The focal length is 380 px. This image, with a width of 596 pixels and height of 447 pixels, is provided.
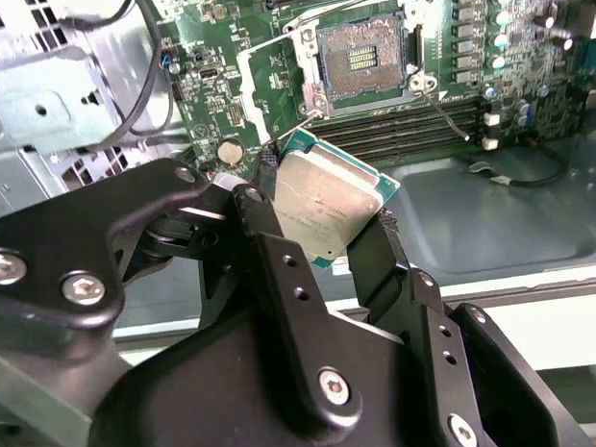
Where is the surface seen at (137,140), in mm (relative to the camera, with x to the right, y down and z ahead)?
(-137, -71, 322)

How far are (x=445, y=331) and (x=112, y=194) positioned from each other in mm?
87

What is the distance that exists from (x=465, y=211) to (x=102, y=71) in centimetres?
29.0

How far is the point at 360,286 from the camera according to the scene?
0.14 meters

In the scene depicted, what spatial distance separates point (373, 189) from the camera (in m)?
0.15

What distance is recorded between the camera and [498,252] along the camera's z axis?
0.729 ft

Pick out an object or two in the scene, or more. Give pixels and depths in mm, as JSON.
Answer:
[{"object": "cpu", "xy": [325, 206], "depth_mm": 147}]

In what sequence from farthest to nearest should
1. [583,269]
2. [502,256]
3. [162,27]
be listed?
[162,27]
[502,256]
[583,269]

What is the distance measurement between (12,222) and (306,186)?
0.09 m

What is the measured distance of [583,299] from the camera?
19.4cm

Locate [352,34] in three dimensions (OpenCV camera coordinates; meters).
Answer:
(0.037, -0.129, 0.257)

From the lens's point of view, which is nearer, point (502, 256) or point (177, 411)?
point (177, 411)

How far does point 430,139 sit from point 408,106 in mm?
34

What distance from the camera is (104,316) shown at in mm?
60

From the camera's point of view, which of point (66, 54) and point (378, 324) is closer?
point (378, 324)

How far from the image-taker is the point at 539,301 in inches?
7.69

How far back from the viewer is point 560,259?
8.15 inches

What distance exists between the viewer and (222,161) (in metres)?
0.32
